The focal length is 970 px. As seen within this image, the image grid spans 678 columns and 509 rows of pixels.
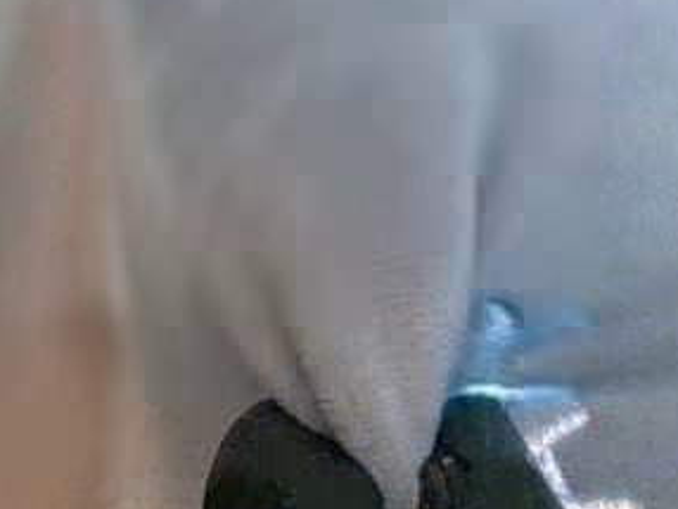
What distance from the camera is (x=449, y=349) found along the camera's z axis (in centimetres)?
8.2

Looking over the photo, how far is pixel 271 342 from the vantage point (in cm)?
8.2

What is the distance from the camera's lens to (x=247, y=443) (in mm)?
75

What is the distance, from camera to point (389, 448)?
0.077 meters

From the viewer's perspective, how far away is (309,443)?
7.5 cm

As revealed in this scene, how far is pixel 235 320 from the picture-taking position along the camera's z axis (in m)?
0.085

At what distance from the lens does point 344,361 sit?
8.0 centimetres

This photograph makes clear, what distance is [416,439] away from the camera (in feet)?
0.258
